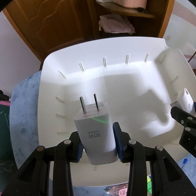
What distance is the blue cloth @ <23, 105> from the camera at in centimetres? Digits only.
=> 22.9
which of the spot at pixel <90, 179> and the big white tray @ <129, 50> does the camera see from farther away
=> big white tray @ <129, 50>
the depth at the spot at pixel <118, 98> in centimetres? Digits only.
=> 20.2
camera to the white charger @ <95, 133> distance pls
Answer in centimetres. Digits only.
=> 7.0
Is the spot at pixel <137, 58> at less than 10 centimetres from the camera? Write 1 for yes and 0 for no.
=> 0
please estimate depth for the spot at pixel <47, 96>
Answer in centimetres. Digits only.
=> 15.1
